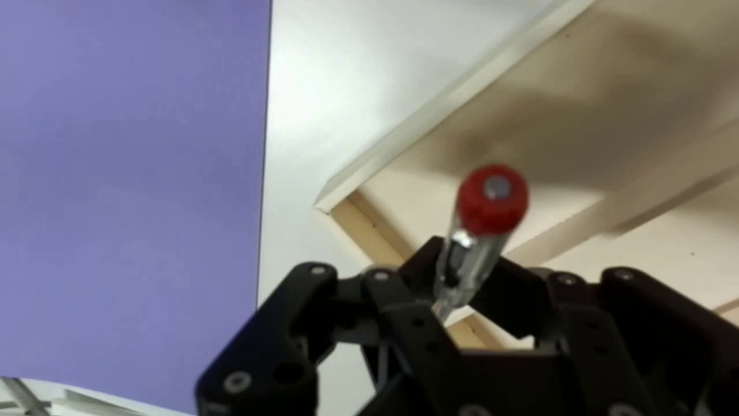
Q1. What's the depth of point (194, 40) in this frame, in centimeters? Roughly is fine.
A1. 19 centimeters

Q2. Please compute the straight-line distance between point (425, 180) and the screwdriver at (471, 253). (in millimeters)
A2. 98 millimeters

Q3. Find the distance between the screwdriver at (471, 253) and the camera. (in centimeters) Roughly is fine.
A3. 11 centimeters

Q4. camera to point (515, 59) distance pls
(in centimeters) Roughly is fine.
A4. 17 centimeters

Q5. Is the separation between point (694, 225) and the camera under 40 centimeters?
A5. yes

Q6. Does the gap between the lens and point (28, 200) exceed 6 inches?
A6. yes

